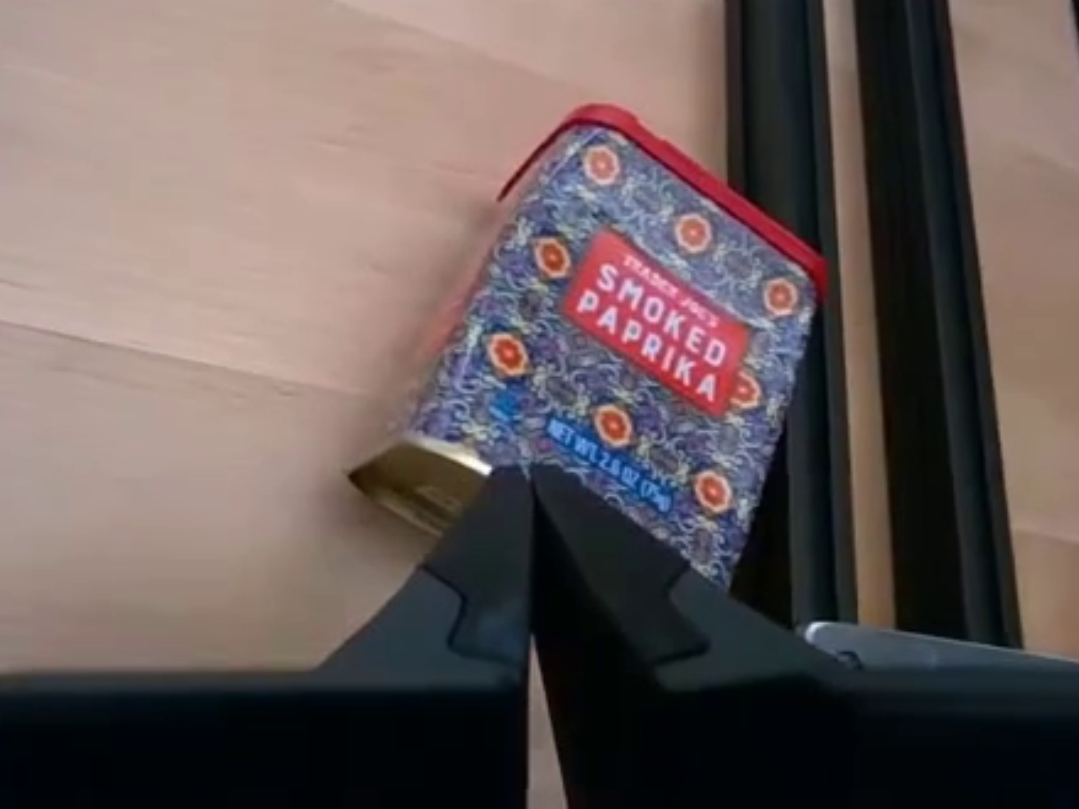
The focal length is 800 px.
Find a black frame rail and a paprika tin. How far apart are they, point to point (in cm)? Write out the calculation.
Black frame rail: pixel (942, 431), depth ≈ 21.0 cm
Paprika tin: pixel (615, 355), depth ≈ 15.1 cm
Gap across the image ≈ 10.1 cm
Depth gap = 21.0 - 15.1 = 5.9 cm
Straight-line distance = √(gap across the image² + depth gap²) = √(10.1² + 5.9²) = 11.7 cm
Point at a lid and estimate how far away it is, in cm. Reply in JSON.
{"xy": [593, 116], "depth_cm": 16.1}
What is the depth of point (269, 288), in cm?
16.9
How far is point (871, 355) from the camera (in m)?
0.226
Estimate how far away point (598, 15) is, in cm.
22.5
